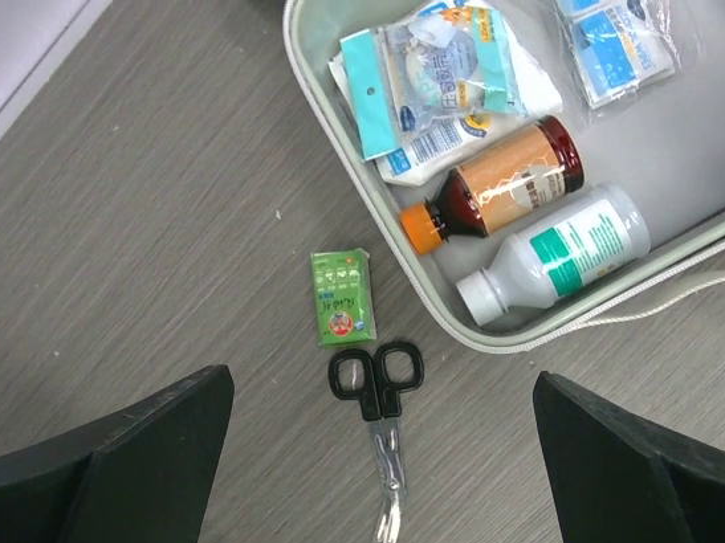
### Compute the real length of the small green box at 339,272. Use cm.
Looks like 6 centimeters.

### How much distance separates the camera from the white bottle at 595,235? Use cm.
Its depth is about 26 centimeters.

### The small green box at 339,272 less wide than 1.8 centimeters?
No.

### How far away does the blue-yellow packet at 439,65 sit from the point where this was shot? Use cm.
About 29 centimeters from the camera.

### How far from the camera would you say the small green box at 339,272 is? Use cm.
It's 32 centimeters away.

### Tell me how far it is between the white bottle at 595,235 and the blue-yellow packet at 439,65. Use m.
Just about 0.13 meters.

